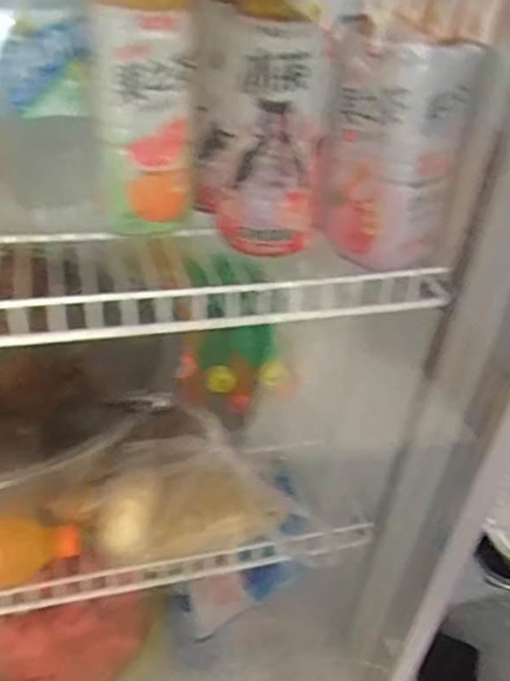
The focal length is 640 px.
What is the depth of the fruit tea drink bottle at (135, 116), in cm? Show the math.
Endpoints: (142, 0), (141, 234)
Actual size ≈ 18.4 cm
Size in pixels = sqrt((142 - 141)^2 + (234 - 0)^2) = 234 px
Depth = focal length * actual size / size in pixels = 640 * 18.4 / 234 = 50.3 cm
